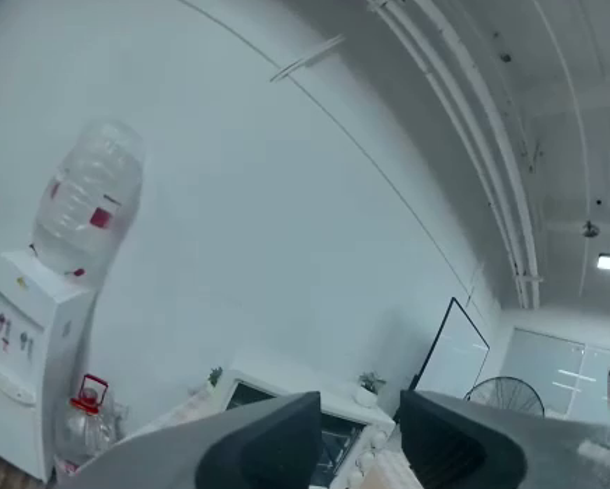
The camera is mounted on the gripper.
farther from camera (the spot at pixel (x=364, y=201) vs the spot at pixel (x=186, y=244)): spot at pixel (x=364, y=201)
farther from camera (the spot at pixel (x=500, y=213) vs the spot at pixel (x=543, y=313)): spot at pixel (x=543, y=313)
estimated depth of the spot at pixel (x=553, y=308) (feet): 5
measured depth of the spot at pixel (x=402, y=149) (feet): 4
